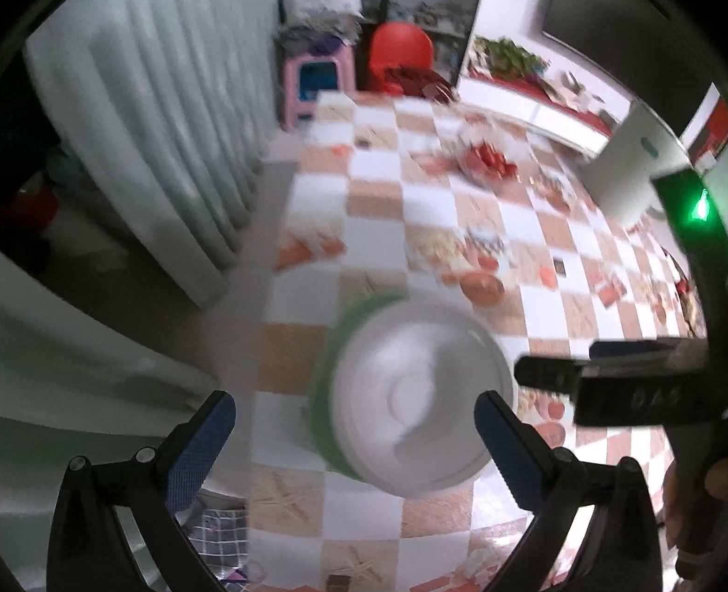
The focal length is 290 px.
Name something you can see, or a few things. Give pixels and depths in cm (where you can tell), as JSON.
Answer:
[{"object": "pink stool", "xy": [347, 69], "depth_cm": 96.9}, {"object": "green plate", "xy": [325, 367], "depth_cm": 18.3}, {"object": "red chair", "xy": [401, 47]}, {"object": "white bowl", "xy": [419, 404], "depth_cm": 20.4}]

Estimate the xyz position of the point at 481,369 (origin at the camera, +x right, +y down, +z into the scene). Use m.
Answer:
(0.090, 0.055, 0.201)

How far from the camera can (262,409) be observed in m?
0.213

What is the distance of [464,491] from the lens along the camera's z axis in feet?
0.642

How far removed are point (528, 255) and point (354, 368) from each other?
0.867 feet

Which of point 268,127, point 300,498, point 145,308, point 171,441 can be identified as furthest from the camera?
point 268,127

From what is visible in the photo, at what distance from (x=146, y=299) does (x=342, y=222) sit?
92.0 cm

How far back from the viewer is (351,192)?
318 mm

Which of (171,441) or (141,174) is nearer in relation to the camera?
(171,441)

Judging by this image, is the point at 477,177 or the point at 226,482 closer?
the point at 477,177

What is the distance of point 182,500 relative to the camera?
0.180 feet

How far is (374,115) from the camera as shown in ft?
1.305

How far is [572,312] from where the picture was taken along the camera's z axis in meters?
0.280

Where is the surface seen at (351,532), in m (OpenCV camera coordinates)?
(-0.008, 0.191, 0.174)

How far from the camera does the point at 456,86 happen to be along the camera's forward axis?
1.297m

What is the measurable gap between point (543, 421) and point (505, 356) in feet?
0.380

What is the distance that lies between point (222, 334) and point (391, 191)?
684mm

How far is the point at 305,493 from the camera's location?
18.6 centimetres
